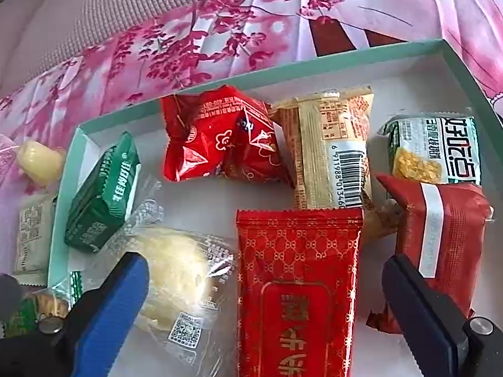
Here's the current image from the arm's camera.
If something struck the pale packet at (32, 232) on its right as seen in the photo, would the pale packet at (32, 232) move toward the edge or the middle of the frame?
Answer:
the edge
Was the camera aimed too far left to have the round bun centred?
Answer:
no
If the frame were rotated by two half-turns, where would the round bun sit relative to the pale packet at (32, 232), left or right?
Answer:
right
